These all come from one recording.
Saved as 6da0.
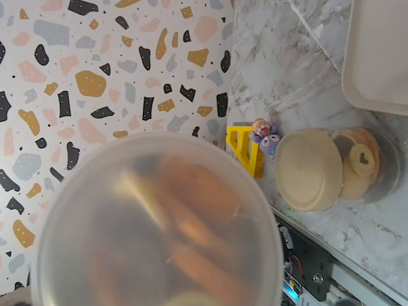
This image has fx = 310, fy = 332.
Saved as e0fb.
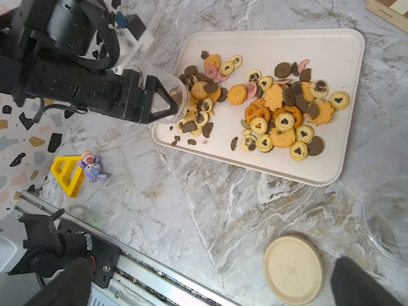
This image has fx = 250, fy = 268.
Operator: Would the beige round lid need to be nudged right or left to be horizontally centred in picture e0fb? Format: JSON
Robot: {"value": "left"}
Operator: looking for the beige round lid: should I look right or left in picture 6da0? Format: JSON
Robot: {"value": "right"}
